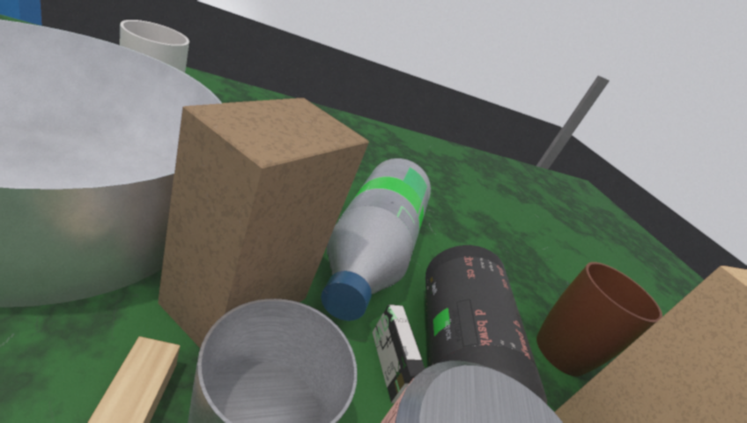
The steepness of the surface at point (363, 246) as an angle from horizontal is 30°.
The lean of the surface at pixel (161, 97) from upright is 3°.
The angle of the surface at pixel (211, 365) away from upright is 2°.
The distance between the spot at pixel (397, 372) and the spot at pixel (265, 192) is 14.2 cm.
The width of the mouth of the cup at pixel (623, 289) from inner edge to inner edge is 5.6 cm.
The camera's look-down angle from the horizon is 31°.
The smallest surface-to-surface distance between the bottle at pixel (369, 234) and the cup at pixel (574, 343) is 12.7 cm.
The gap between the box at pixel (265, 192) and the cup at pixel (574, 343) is 19.7 cm.
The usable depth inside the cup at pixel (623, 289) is 7.4 cm.
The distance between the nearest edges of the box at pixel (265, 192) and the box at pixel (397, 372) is 5.4 cm.
